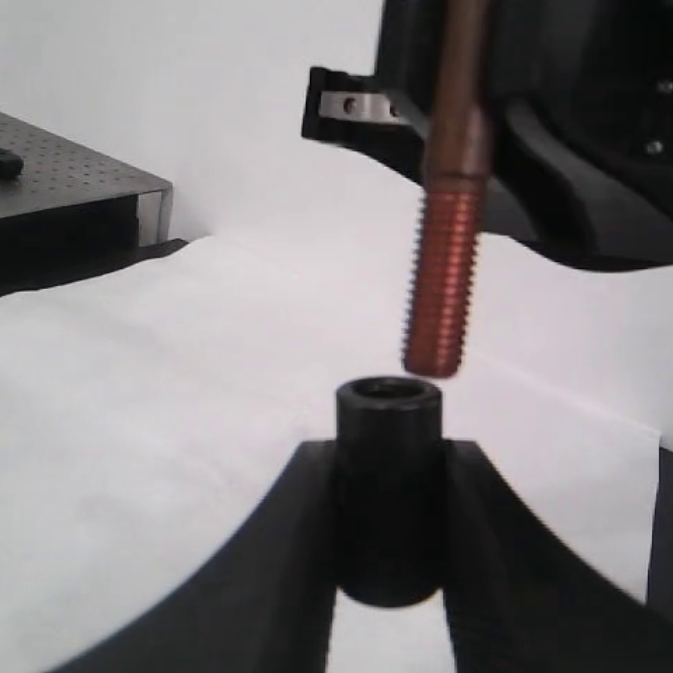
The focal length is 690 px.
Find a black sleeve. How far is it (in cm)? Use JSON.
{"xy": [391, 484], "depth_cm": 10.2}
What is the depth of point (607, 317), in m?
0.700
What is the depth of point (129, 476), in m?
0.467
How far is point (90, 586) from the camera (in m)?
0.385
